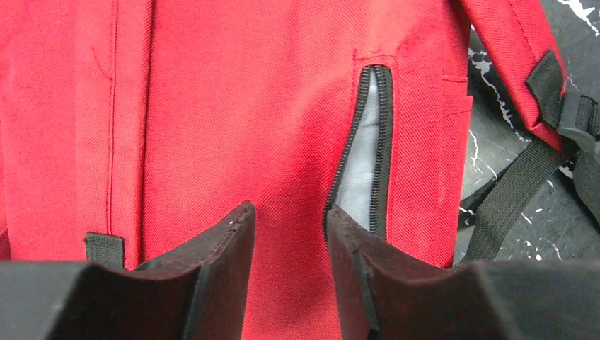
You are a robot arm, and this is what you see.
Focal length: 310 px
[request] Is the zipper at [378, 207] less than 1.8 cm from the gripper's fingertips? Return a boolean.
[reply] false
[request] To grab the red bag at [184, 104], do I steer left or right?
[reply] left
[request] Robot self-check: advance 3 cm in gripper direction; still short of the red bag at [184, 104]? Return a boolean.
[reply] true
